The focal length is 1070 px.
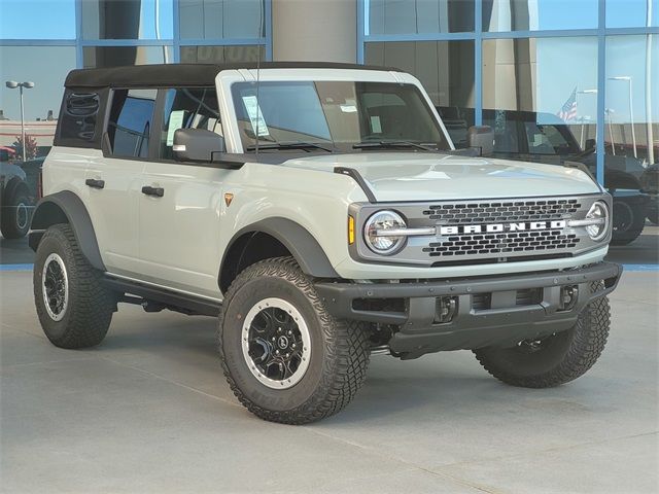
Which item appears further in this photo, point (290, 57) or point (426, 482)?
point (290, 57)

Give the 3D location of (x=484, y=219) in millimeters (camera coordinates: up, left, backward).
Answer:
(137, -778, -5375)

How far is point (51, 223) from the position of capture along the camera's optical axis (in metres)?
7.75

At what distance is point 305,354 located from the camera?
5.38 metres

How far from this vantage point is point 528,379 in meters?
6.41

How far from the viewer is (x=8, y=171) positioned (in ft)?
43.4

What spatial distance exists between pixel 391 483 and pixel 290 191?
169 centimetres

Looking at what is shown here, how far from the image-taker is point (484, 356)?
21.7 ft

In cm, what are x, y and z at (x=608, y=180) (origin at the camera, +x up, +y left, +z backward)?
(80, -335, -1288)

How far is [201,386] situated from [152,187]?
4.12ft

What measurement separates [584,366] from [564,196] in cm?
115

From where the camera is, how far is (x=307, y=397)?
17.6ft

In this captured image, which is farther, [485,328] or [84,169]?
[84,169]

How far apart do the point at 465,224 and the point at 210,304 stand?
1724 millimetres

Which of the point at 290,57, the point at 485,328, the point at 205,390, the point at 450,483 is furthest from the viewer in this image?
the point at 290,57

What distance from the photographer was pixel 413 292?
5105mm

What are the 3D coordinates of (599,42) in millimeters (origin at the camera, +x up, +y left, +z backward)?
(2436, -3221, -12766)

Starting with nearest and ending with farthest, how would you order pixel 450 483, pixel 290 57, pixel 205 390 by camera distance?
pixel 450 483
pixel 205 390
pixel 290 57

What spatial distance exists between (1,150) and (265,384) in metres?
8.72

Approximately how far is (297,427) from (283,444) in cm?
33

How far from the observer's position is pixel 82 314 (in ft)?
23.8

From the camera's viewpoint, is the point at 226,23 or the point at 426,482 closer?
the point at 426,482

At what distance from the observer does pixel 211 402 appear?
6.01 m
